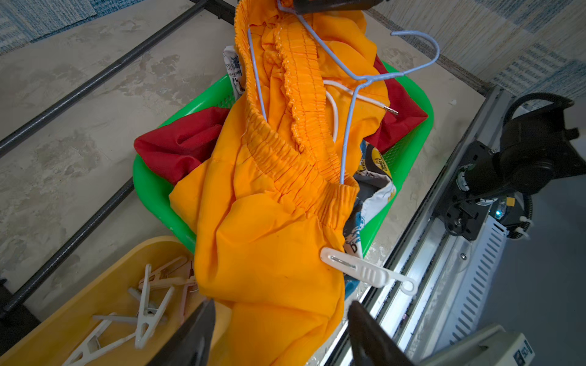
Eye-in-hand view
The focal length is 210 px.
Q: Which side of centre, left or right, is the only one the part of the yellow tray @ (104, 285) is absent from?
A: Right
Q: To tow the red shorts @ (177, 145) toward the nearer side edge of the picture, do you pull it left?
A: Yes
